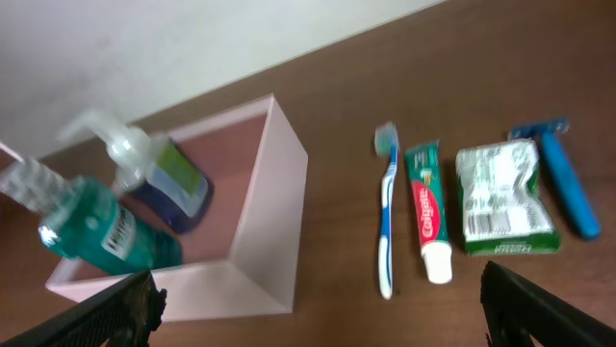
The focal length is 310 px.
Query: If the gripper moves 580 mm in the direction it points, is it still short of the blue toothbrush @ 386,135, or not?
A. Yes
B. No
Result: B. No
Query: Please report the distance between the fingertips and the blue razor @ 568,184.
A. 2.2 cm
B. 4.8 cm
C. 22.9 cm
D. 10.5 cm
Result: C. 22.9 cm
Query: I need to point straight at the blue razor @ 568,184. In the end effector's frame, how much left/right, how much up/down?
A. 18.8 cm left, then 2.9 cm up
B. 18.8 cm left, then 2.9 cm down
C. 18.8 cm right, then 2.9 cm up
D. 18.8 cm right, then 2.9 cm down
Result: D. 18.8 cm right, then 2.9 cm down
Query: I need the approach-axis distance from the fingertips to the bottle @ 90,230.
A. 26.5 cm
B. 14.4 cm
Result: B. 14.4 cm
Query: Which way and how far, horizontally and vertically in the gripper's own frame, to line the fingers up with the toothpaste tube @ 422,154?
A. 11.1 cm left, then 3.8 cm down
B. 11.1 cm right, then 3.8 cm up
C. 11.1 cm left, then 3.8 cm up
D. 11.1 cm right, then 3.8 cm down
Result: D. 11.1 cm right, then 3.8 cm down
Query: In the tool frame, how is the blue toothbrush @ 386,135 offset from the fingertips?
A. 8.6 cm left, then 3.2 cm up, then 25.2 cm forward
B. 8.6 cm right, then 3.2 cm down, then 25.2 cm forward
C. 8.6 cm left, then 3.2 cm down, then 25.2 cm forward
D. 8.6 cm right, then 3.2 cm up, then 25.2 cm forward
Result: B. 8.6 cm right, then 3.2 cm down, then 25.2 cm forward
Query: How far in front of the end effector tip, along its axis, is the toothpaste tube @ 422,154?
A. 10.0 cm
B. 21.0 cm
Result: B. 21.0 cm
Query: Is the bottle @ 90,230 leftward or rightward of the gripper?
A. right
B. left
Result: B. left
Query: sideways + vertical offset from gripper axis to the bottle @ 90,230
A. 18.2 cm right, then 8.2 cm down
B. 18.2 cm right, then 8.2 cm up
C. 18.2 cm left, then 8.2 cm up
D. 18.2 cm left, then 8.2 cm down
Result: D. 18.2 cm left, then 8.2 cm down
